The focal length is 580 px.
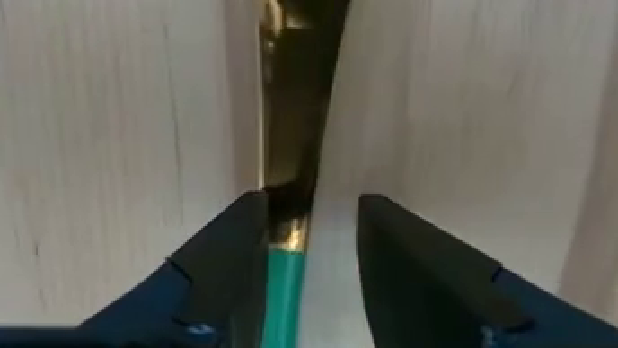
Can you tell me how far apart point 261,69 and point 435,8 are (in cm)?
3.1

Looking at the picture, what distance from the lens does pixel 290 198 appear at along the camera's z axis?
4.35 inches

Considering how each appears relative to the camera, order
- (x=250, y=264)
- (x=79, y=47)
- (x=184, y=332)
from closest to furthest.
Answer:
1. (x=184, y=332)
2. (x=250, y=264)
3. (x=79, y=47)

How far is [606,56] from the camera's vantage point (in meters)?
0.100

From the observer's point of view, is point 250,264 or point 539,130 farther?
point 539,130

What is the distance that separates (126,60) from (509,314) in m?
0.075

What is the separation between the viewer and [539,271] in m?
0.115

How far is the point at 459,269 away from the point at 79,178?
7.4 cm

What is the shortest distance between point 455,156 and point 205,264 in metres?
0.052

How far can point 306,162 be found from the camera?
0.108m

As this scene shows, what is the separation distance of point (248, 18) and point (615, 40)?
0.199ft

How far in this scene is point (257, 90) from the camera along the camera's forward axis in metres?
0.104

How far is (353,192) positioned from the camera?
0.111 meters

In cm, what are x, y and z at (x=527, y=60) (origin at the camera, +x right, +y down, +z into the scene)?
(3.6, -1.9, 10.1)

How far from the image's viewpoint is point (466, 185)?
4.32 inches

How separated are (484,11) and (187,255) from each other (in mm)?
62

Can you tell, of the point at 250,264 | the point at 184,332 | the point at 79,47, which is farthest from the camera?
the point at 79,47

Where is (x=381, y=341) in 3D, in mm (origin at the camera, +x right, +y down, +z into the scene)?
(11, 26, 96)

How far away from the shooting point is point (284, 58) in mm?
102

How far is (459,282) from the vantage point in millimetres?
74

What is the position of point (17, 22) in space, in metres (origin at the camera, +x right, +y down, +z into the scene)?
(-0.054, -0.028, 0.101)

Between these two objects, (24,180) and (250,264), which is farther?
(24,180)
